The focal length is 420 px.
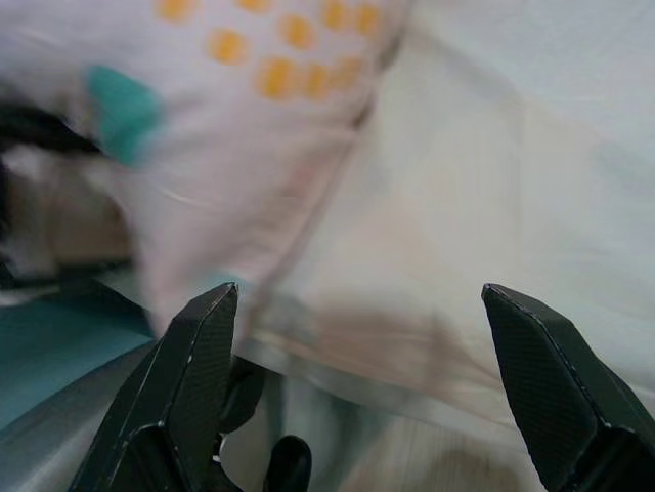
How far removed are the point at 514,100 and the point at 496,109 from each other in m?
0.01

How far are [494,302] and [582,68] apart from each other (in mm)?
179

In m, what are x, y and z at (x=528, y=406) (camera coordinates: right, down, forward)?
(0.044, 0.036, 0.090)

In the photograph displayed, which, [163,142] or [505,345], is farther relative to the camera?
[163,142]

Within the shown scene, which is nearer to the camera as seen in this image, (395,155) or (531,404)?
(531,404)

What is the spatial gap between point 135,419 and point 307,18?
17.6 centimetres

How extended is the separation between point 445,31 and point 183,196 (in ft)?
0.61

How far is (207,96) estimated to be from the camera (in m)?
0.16

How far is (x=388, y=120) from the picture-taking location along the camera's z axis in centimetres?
23.0

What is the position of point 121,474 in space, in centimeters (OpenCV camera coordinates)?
(-3.2, 3.5, 6.3)

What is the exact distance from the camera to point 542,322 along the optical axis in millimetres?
88

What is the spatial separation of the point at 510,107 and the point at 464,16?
7.1 cm

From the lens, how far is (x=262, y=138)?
0.588 ft

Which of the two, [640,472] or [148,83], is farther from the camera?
[148,83]

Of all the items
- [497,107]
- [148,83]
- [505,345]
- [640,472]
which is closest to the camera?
[640,472]

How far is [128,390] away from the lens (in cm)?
7.3

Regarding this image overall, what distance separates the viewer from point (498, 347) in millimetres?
110

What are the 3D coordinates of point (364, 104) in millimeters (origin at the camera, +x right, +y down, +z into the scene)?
(21, -78, 234)

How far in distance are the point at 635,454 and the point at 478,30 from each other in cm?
23.6

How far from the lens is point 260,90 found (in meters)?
0.17

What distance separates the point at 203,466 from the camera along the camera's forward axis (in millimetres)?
79

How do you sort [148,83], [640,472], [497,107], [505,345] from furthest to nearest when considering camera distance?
[497,107] → [148,83] → [505,345] → [640,472]

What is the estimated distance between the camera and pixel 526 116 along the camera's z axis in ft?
0.72
